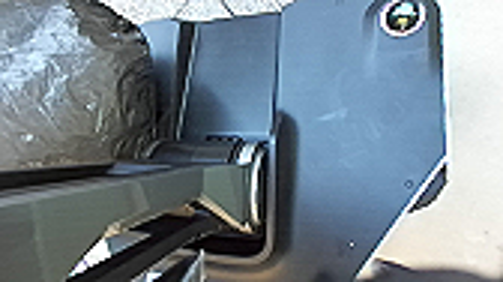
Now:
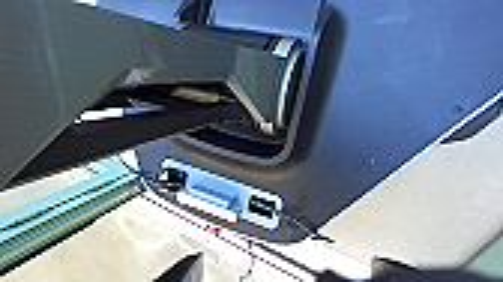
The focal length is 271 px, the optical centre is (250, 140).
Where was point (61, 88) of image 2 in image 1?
[44, 260]
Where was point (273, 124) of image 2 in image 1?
[250, 224]
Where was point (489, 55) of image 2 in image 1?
[418, 134]
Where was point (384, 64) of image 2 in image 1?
[337, 153]
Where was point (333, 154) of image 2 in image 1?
[313, 242]
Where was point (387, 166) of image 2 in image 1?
[367, 246]
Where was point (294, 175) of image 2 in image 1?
[280, 271]
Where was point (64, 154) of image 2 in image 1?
out of view
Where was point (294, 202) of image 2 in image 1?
out of view
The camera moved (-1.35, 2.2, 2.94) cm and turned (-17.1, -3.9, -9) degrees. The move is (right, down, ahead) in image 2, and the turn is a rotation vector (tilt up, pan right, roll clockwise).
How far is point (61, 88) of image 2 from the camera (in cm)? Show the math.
Match in image 1: (44, 260)
Lens distortion: small
Corrected for the turn = (44, 260) rotated by (17.1, 3.9, 9) degrees = (75, 141)
Parallax in y = 141 - 88 = 53 px
Pixels from centre = 141 - 140 = 1 px
Depth = (focal length · move down - pixels from centre · move ahead) / parallax = (271 · 2.2 - 1 · 2.94) / 53 = (596.2 - 2.94) / 53 = 593.26 / 53 = 11.2 cm
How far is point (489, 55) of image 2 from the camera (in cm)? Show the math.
Match in image 1: (418, 134)
Lens distortion: small
Corrected for the turn = (418, 134) rotated by (17.1, 3.9, 9) degrees = (457, 79)
Parallax in x = 457 - 489 = -32 px
Pixels from centre = 457 - 250 = 207 px
Depth = (focal length · move right - pixels from centre · move ahead) / parallax = (271 · (-1.35) - 207 · 2.94) / (-32) = (-365.85 - 608.58) / (-32) = -974.43 / (-32) = 30.5 cm
